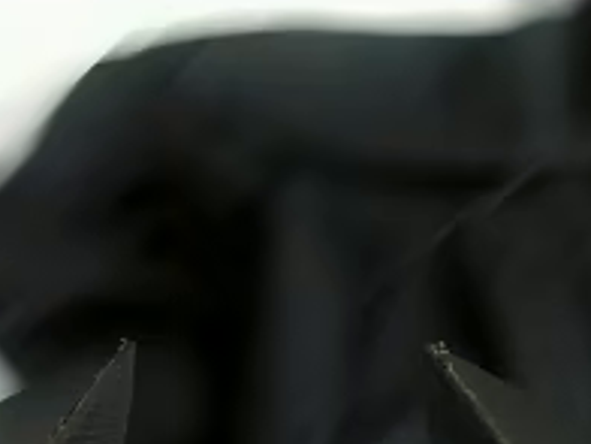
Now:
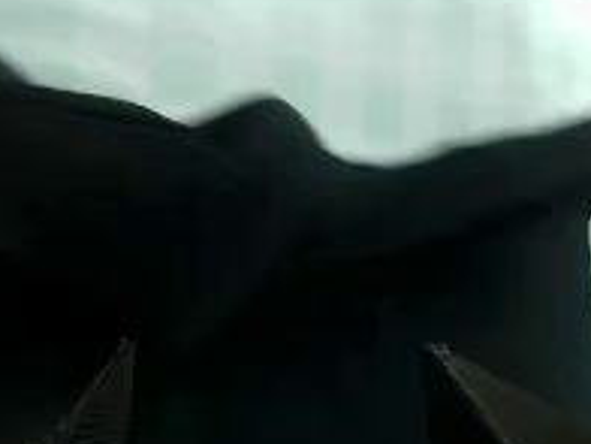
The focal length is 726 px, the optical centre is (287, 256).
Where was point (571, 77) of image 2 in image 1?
out of view
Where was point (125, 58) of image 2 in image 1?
out of view
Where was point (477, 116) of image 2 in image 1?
out of view
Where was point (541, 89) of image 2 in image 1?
out of view
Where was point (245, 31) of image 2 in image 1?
out of view
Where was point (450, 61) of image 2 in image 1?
out of view
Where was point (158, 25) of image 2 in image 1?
out of view
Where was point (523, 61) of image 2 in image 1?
out of view
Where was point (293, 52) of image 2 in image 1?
out of view
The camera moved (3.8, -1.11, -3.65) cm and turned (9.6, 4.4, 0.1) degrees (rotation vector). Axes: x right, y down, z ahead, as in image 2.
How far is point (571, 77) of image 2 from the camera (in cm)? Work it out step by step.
In image 1: out of view, so can't triangulate
Depth ≈ 59.7 cm
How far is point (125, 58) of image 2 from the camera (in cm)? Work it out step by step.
In image 1: out of view, so can't triangulate
Depth ≈ 34.1 cm
